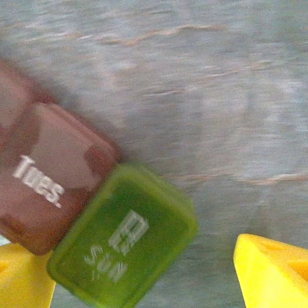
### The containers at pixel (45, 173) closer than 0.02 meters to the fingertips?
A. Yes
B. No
B

